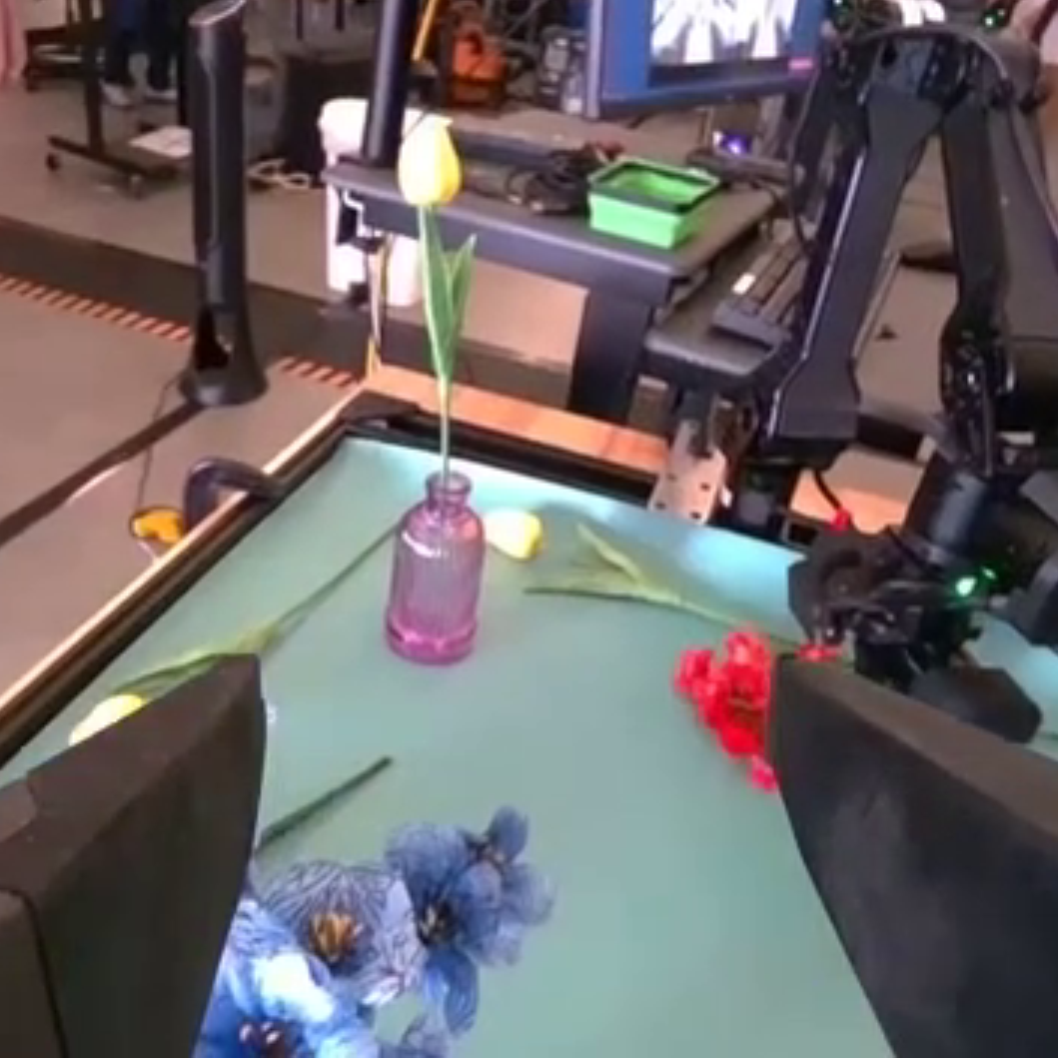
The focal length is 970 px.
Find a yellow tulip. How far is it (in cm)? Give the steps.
Pixel: (424, 163)
Edges: (428, 118), (428, 205)
Apparent size = 205 − 118 = 87 px
Physical size ≈ 5.0 cm
Distance from the camera = focal length × physical size ÷ apparent size = 970 × 5.0 ÷ 87 = 55.7 cm
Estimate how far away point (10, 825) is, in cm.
6.6
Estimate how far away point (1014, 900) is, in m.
0.068
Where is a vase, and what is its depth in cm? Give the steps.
Pixel: (439, 534)
Edges: (426, 664), (450, 473)
Apparent size = √((450 − 426)² + (664 − 473)²) = 193 px
Physical size ≈ 13.2 cm
Distance from the camera = focal length × physical size ÷ apparent size = 970 × 13.2 ÷ 193 = 66.3 cm
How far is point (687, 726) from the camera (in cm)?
63.4
